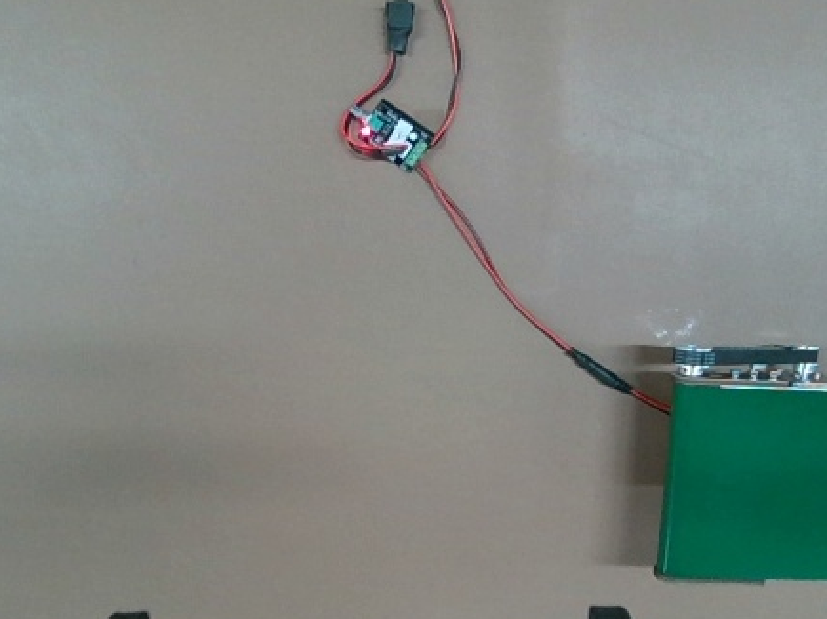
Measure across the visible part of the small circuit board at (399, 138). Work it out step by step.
Physical size ≈ 4.7 cm
Endpoints: (370, 117), (422, 154)
Apparent size = √((422 - 370)² + (154 - 117)²) = 64 px
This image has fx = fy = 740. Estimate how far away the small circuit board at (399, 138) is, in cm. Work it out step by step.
Depth = focal length × physical size / apparent size = 740 × 4.7 / 64 = 54.3 cm
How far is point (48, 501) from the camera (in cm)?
60.9
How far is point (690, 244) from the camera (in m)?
0.588
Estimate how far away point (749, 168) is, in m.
0.580
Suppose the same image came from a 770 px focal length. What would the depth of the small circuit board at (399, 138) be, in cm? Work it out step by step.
Depth = focal length × physical size / apparent size = 770 × 4.7 / 64 = 56.5 cm
